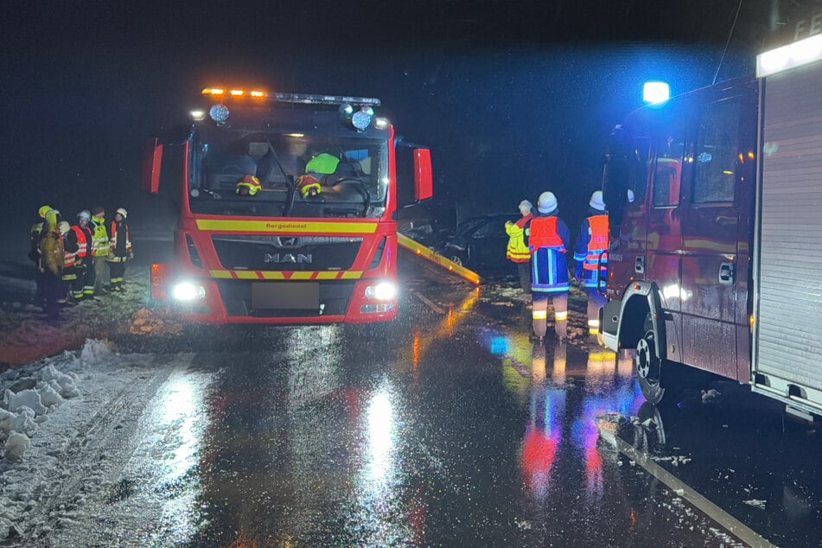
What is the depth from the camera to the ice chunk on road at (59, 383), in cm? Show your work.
Edge pixels: (43, 367), (79, 394)
Physical span parallel to the image plane ≈ 40.2 cm
Apparent span = sqrt((79 - 43)^2 + (394 - 367)^2) = 45 px
Focal length ≈ 760 px
Depth = focal length * physical span / apparent span = 760 * 40.2 / 45 = 678.9 cm
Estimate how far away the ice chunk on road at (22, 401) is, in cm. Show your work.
Edge pixels: (3, 401), (46, 407)
Physical span parallel to the image plane ≈ 35.0 cm
Apparent span = sqrt((46 - 3)^2 + (407 - 401)^2) = 43 px
Depth = focal length * physical span / apparent span = 760 * 35.0 / 43 = 618.6 cm
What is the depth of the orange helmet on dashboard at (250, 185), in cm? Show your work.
Edge pixels: (235, 187), (261, 187)
Physical span parallel to the image plane ≈ 29.0 cm
Apparent span = 261 - 235 = 26 px
Depth = focal length * physical span / apparent span = 760 * 29.0 / 26 = 847.7 cm
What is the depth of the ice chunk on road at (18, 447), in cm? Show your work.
Edge pixels: (14, 431), (14, 460)
Physical span parallel to the image plane ≈ 18.9 cm
Apparent span = 460 - 431 = 29 px
Depth = focal length * physical span / apparent span = 760 * 18.9 / 29 = 495.3 cm
